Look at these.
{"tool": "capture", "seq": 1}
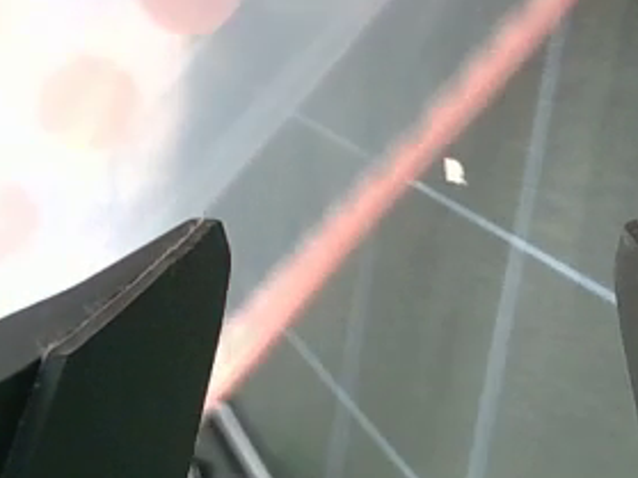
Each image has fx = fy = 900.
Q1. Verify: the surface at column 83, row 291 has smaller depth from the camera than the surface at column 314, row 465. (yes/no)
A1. Yes

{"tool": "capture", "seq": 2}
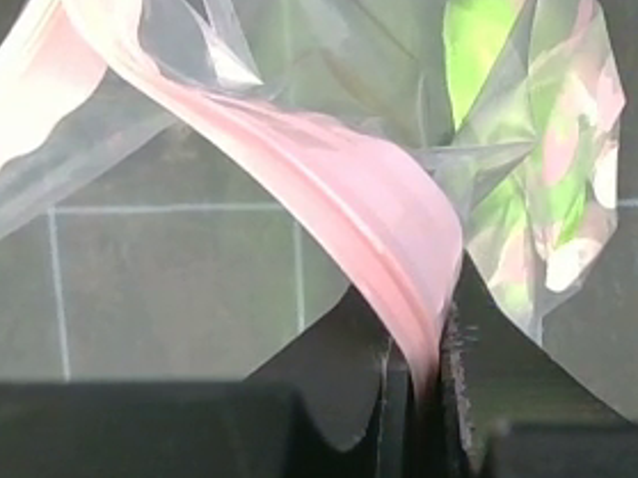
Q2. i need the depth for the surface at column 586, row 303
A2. 38.2 centimetres

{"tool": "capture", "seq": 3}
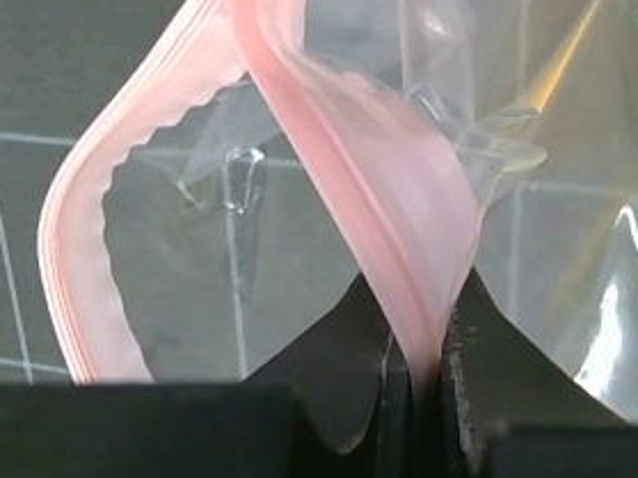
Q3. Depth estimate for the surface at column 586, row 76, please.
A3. 27.5 centimetres

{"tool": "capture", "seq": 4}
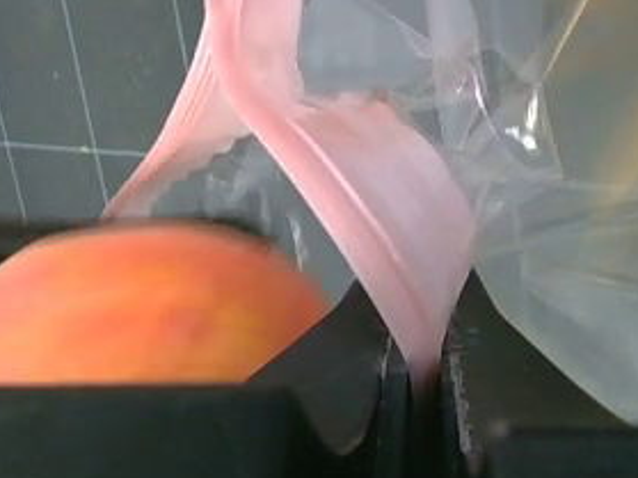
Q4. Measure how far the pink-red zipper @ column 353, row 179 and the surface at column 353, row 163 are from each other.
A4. 0.3 centimetres

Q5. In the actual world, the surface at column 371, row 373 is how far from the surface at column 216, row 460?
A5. 5.3 centimetres

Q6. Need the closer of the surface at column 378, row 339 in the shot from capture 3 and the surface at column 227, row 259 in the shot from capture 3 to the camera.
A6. The surface at column 378, row 339 in the shot from capture 3

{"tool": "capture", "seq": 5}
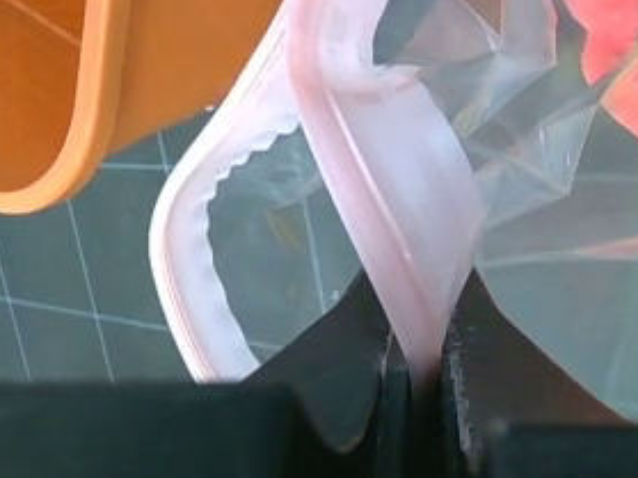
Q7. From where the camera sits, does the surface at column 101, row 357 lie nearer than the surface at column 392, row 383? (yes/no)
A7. No

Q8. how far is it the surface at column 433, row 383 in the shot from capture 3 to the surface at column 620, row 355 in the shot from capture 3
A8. 24.9 centimetres

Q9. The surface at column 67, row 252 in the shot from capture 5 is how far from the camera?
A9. 64.0 centimetres

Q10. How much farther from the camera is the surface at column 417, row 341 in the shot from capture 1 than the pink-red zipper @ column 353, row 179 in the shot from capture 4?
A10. 23.7 centimetres

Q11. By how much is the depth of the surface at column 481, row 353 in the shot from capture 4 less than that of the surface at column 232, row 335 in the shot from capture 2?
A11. 32.1 centimetres

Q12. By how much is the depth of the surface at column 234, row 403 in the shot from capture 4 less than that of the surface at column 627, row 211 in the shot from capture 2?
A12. 33.3 centimetres

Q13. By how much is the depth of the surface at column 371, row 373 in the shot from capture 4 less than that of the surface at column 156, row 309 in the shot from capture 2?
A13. 32.8 centimetres

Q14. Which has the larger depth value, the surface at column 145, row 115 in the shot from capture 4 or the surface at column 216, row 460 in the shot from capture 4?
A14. The surface at column 145, row 115 in the shot from capture 4

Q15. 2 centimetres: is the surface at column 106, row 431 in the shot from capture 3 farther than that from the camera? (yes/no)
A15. Yes

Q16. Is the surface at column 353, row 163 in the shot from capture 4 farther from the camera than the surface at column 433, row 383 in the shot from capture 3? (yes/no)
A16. Yes

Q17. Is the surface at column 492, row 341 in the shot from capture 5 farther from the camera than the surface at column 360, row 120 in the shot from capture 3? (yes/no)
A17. No

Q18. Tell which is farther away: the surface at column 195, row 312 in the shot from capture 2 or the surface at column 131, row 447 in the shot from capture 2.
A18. The surface at column 195, row 312 in the shot from capture 2

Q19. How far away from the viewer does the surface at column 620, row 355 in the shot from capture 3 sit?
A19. 31.5 centimetres

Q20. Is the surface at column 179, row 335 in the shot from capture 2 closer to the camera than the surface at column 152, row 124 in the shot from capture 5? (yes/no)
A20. No

